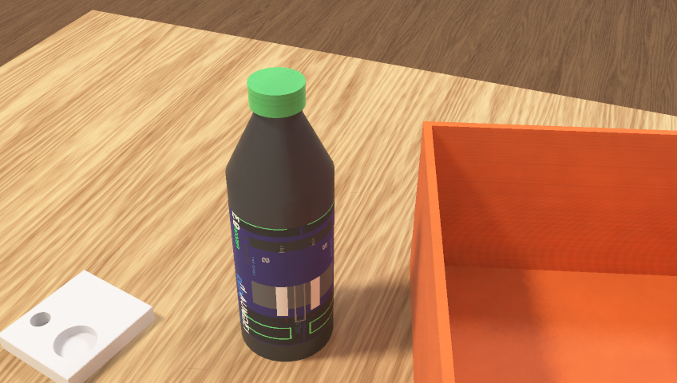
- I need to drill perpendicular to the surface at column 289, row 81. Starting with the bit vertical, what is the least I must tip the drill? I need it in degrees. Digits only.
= 0
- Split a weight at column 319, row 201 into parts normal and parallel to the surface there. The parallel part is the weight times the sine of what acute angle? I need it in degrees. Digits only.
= 90
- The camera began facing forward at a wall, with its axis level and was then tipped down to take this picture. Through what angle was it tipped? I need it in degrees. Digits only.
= 37
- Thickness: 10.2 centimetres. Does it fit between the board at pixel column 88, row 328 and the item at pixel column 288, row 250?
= no
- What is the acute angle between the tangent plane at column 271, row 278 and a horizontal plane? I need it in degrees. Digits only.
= 90
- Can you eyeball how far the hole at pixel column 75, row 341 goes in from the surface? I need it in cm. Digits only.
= 0.7
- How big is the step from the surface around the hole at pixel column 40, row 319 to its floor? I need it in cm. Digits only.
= 1.0
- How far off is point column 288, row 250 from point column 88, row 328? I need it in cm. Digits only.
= 15.6
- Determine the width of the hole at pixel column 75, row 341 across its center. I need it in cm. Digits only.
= 2.7
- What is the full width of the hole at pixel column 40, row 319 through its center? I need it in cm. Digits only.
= 1.3
